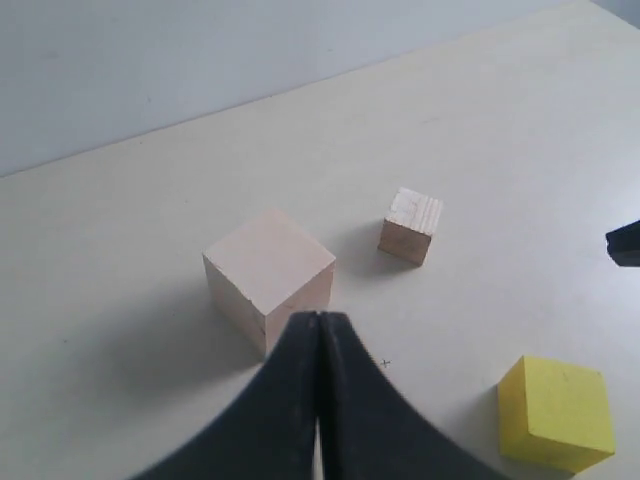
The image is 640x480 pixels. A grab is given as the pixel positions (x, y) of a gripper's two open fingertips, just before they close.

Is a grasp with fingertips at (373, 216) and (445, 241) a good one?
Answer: Yes

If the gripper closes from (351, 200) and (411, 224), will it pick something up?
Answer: No

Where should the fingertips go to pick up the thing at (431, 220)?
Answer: [[377, 217], [441, 241]]

